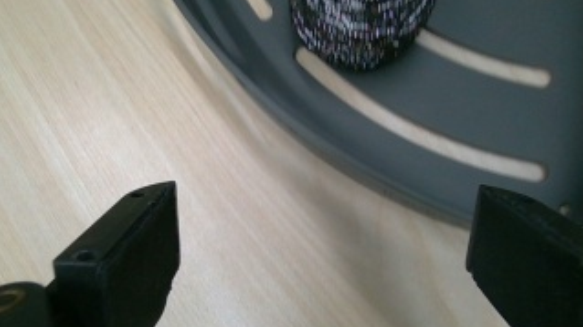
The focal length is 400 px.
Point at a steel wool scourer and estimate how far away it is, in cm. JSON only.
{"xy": [366, 6], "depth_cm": 14.5}
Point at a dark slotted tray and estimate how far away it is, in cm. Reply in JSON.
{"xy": [481, 112], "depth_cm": 17.0}
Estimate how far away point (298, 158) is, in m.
0.178
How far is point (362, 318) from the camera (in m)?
0.168
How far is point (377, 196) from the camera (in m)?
0.172
